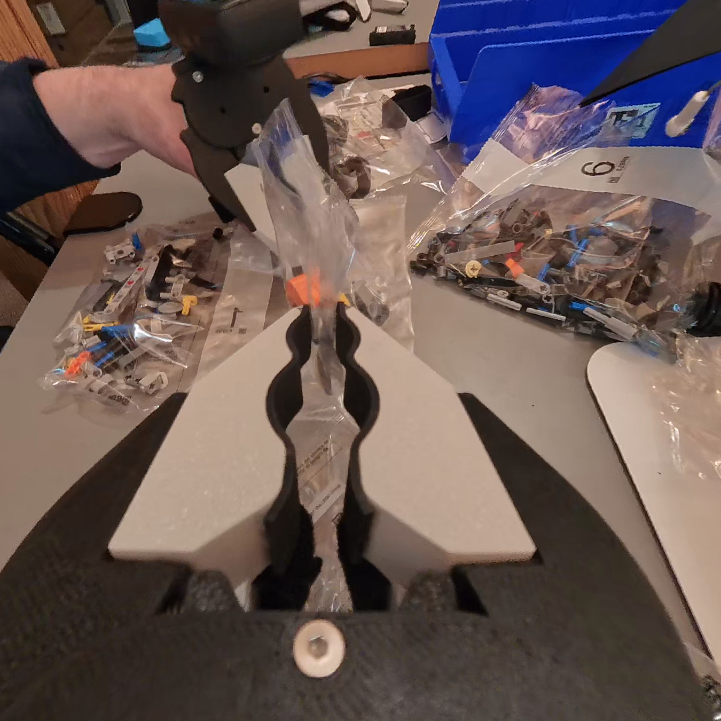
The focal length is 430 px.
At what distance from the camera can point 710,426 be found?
0.809ft

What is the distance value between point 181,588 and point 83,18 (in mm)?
4456

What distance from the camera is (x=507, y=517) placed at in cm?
7.2

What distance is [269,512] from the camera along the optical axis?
0.069 m

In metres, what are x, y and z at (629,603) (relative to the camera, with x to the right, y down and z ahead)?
(0.036, 0.033, 0.062)

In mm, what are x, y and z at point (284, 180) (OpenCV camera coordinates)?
(-27, -62, 144)

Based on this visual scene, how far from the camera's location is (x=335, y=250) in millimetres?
141

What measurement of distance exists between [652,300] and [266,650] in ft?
1.011

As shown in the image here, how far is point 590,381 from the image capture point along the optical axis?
0.271m

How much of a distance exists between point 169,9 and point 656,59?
0.946 ft

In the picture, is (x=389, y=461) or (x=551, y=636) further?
(x=389, y=461)

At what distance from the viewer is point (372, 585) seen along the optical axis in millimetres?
208

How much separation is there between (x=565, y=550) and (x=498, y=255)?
0.914ft

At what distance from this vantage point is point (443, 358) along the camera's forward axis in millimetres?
288

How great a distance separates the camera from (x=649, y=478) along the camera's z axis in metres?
0.235
